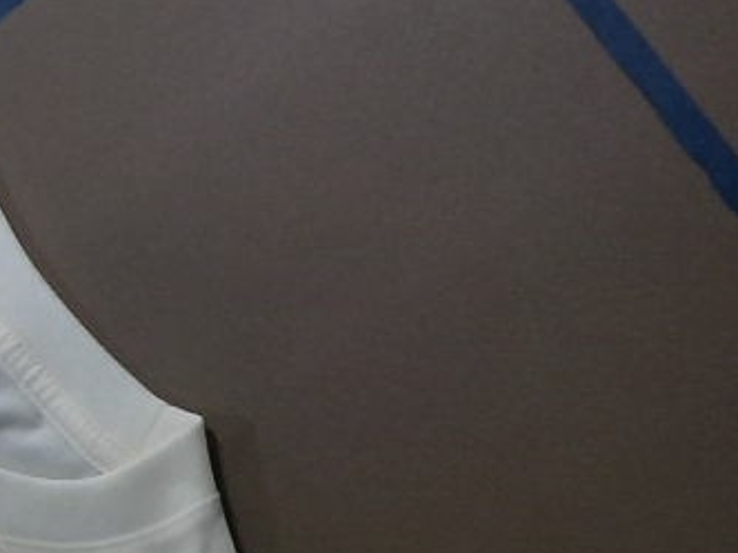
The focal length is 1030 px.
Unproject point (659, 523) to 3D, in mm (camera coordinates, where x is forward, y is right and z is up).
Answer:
(267, 77, -65)

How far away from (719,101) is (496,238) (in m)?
0.069

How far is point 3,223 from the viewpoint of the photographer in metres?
0.326

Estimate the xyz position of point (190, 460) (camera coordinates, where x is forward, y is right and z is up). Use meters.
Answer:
(0.298, -0.052, -0.054)

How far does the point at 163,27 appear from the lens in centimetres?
32.4

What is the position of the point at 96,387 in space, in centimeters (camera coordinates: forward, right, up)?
(31.1, -8.3, -3.4)

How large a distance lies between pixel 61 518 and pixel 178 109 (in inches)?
5.10

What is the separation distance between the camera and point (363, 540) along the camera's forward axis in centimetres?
28.5

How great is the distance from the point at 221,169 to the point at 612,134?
0.375 feet

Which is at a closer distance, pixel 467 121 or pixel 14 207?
pixel 467 121

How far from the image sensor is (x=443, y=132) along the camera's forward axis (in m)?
0.298

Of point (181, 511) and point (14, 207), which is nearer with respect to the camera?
point (181, 511)

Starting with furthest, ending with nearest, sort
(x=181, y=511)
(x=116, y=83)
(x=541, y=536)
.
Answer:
1. (x=116, y=83)
2. (x=181, y=511)
3. (x=541, y=536)

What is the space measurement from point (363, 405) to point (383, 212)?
5.6cm

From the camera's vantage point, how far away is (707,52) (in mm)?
283

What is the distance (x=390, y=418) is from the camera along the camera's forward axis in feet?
0.946

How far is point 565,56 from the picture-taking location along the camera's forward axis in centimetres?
29.2

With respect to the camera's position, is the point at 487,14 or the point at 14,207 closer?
the point at 487,14

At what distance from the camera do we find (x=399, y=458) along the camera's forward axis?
286 mm

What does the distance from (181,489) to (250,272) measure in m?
0.067

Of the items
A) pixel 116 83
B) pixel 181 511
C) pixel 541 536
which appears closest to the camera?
pixel 541 536

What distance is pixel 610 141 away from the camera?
0.286 metres

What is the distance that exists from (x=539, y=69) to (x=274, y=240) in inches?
3.53
